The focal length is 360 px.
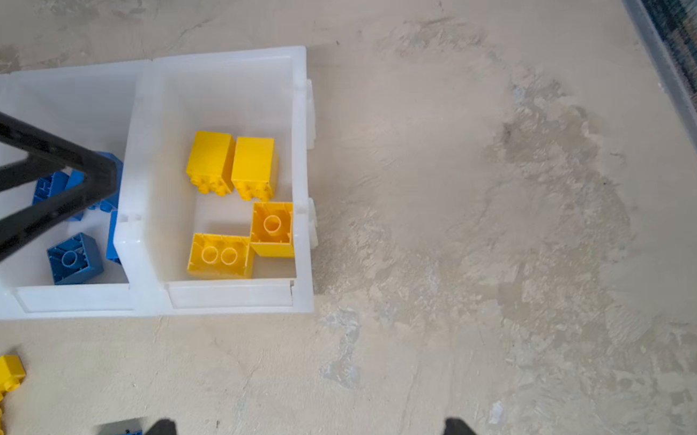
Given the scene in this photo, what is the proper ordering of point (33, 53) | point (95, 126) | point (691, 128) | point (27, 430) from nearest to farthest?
point (27, 430)
point (95, 126)
point (691, 128)
point (33, 53)

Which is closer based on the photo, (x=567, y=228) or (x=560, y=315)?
(x=560, y=315)

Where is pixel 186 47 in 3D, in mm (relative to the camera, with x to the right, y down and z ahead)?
(-174, -169, 380)

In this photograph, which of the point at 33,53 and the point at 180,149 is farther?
the point at 33,53

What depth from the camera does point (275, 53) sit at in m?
0.274

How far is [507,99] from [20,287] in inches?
17.03

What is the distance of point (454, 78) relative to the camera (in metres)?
0.363

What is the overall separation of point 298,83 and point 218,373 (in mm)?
217

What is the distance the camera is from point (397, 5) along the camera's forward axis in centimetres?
39.4

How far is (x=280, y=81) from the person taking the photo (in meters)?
0.292

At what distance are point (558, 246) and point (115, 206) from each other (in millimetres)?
378

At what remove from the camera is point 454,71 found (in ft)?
1.202

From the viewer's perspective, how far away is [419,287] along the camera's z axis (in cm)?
29.7

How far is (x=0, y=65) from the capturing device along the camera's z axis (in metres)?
0.376

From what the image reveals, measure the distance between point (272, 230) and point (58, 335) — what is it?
8.15 inches

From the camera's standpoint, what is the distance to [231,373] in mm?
273

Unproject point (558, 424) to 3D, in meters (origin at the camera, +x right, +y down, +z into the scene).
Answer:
(0.146, 0.137, 0.266)

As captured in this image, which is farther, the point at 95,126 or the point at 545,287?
the point at 95,126

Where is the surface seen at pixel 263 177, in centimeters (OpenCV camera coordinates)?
(-7.0, -2.9, 29.0)

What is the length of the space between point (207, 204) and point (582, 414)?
1.074 feet

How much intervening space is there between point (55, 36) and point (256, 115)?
27.9cm

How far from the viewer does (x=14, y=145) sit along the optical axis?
122mm

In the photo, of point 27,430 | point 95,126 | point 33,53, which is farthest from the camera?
point 33,53
